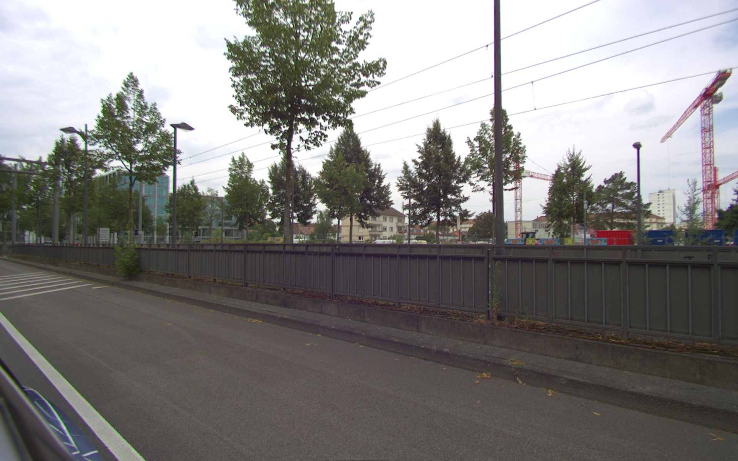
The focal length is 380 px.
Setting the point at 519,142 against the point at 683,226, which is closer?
the point at 519,142

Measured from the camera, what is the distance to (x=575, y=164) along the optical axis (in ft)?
83.4

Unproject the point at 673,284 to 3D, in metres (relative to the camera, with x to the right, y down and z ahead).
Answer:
(2.97, 0.51, 3.67)

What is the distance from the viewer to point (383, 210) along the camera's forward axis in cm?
3847

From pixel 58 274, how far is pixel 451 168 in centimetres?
2594

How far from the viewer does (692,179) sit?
98.7 ft

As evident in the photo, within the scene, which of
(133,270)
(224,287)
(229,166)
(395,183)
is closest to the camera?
(224,287)

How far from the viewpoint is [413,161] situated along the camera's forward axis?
31.1 meters

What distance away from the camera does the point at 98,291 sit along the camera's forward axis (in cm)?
1103

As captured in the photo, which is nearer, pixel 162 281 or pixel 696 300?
pixel 696 300

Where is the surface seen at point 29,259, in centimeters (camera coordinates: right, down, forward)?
(-2272, 201, 2609)

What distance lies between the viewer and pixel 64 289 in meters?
11.5

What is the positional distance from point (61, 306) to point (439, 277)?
27.6 ft

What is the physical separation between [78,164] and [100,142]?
10001 mm

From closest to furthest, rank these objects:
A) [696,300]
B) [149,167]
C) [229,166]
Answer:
[696,300]
[149,167]
[229,166]

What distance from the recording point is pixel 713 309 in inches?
135

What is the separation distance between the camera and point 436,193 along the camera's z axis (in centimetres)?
3086

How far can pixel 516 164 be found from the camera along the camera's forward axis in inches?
652

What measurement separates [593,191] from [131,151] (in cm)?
2560

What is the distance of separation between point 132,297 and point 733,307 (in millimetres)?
11125

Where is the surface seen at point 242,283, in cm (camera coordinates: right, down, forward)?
(-279, 121, 885)

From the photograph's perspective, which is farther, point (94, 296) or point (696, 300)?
point (94, 296)

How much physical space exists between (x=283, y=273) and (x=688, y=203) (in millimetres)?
36486
